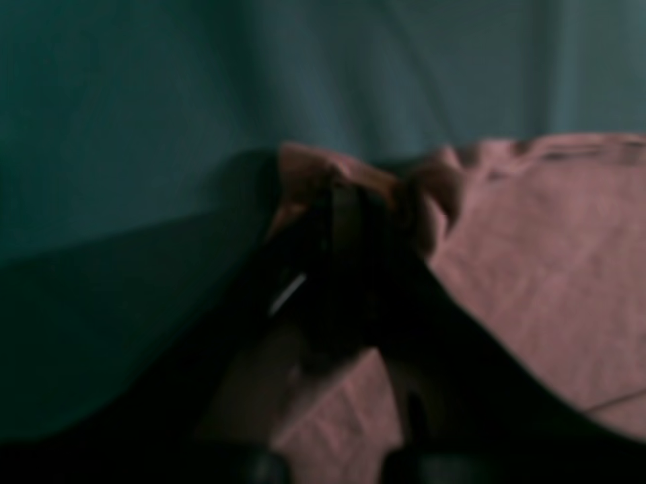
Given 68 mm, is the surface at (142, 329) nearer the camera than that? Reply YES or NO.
NO
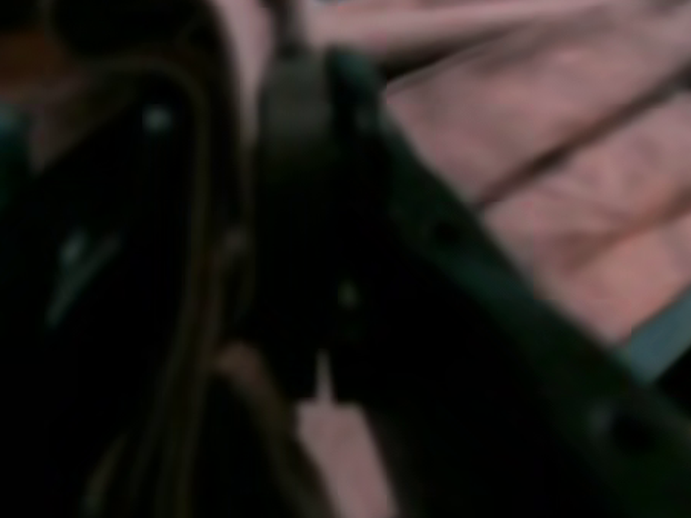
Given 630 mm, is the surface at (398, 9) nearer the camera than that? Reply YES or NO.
YES
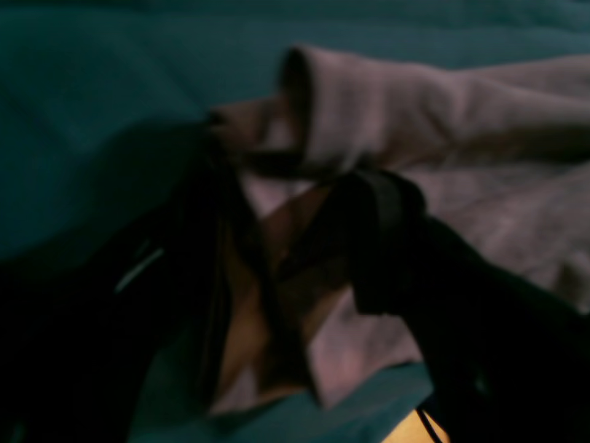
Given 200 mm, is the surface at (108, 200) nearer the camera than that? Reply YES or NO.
YES
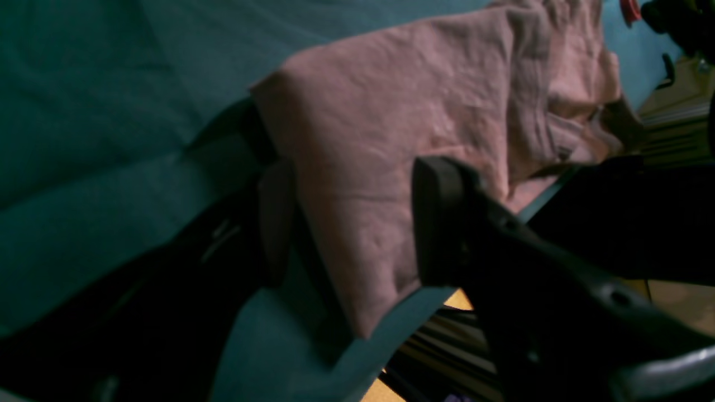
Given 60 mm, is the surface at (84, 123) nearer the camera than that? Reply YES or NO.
NO
